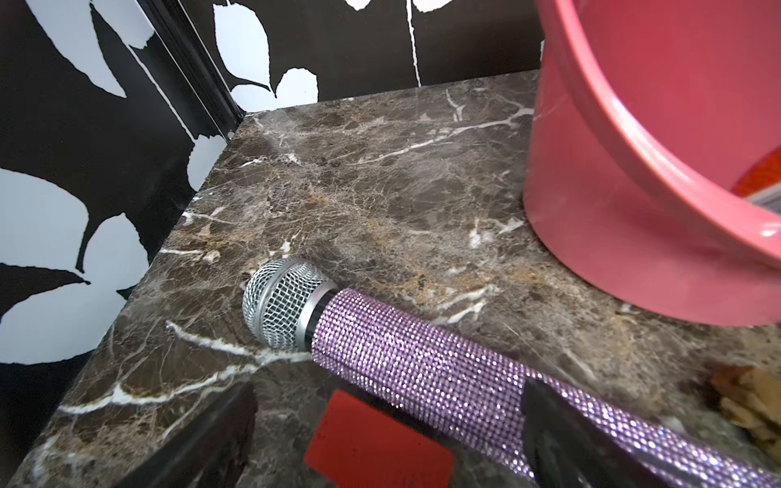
range to the glittery microphone near x=422, y=363 from gripper tips:
0.028 m.
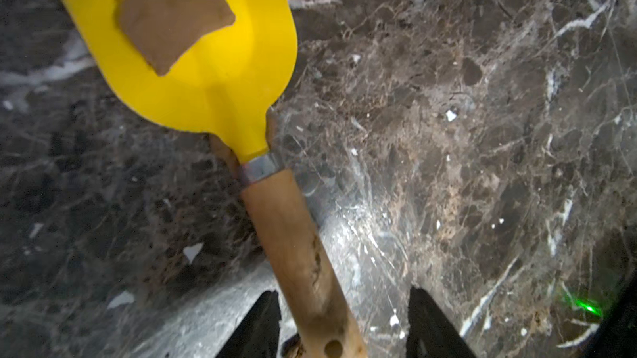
range to the wooden handle from gripper tips:
0.023 m.
